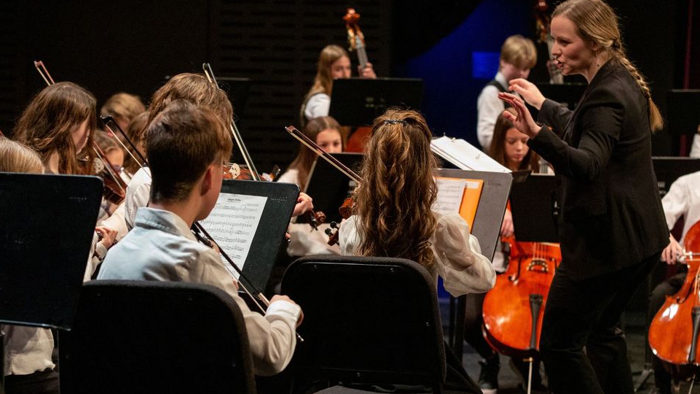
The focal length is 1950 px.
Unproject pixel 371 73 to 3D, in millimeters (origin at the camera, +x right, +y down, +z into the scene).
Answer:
(135, -763, 12065)

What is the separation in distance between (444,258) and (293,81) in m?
8.87

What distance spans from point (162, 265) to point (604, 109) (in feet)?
7.17

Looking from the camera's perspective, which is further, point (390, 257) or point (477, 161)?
point (477, 161)

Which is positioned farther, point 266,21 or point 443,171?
point 266,21

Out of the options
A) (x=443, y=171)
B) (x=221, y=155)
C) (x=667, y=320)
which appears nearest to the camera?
(x=221, y=155)

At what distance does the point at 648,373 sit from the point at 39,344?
14.9 feet

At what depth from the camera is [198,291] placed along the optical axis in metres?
3.40

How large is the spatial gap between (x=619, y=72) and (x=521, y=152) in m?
3.65

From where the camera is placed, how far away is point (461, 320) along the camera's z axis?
720 centimetres

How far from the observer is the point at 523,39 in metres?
11.8

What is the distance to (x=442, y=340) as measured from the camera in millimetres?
4449

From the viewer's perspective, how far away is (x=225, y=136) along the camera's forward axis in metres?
3.90

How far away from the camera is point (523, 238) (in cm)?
785

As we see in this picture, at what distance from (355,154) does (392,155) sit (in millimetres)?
2508

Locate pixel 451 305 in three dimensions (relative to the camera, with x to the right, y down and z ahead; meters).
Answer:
(0.47, 0.50, 9.00)

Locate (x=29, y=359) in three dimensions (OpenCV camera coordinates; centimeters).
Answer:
(-79, 40, 484)

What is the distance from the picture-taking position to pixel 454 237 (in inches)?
200

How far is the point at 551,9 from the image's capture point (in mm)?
13024

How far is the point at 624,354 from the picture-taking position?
6.13 metres

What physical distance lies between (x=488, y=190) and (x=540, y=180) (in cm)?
163

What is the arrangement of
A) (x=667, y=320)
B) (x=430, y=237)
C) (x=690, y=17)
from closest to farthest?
(x=430, y=237)
(x=667, y=320)
(x=690, y=17)
